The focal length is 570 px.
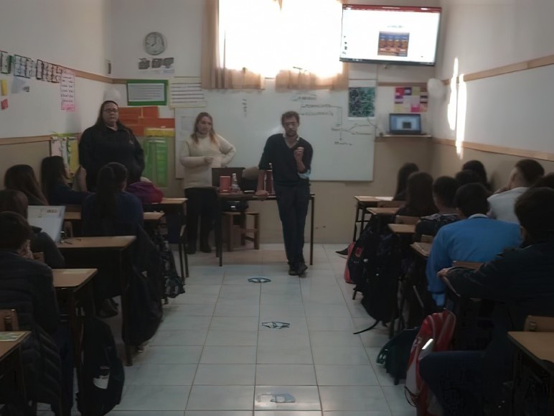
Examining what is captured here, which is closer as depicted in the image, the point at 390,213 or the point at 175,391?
the point at 175,391

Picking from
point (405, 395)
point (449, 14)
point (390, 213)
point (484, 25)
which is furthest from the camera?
point (449, 14)

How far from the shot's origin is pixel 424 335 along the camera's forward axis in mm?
2640

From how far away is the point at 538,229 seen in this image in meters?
2.09

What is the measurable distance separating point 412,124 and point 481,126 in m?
1.61

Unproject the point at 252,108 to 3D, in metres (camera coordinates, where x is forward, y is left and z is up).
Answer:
(6.75, 0.29, 1.18)

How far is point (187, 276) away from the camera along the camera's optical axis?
542 cm

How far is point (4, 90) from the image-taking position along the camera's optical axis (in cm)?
391

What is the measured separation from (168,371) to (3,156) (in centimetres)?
189

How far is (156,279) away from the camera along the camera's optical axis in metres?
3.86

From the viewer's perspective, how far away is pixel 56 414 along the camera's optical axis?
2367 mm

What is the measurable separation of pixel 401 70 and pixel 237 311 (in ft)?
12.5

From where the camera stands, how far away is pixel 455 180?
11.2 feet

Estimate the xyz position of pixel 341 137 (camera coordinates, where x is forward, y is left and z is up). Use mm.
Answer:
(6826, -772, 845)

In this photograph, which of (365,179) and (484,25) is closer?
(484,25)

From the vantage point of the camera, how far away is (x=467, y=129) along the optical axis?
5.58 metres

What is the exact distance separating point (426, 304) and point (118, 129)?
3129 mm

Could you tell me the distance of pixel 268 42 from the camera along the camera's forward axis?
6664mm

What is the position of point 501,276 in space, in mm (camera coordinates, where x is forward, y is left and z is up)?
(2100, -828, -255)

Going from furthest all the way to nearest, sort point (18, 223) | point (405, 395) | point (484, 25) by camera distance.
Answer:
point (484, 25) → point (405, 395) → point (18, 223)

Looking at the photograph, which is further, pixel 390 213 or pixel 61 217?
pixel 390 213

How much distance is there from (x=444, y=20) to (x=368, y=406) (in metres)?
4.86

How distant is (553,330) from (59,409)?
1.94m
